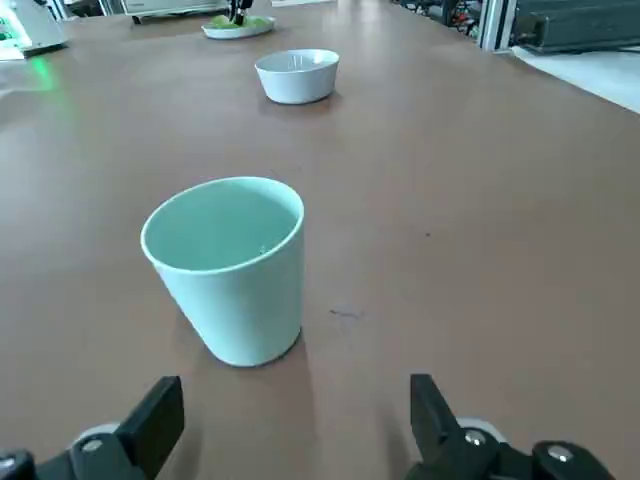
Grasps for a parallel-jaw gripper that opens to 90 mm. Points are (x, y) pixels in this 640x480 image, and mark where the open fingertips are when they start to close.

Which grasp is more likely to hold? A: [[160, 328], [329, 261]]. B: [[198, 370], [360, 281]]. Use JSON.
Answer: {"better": "A", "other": "slips"}

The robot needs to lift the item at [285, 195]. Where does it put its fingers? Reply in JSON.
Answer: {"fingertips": [[143, 287], [317, 238]]}

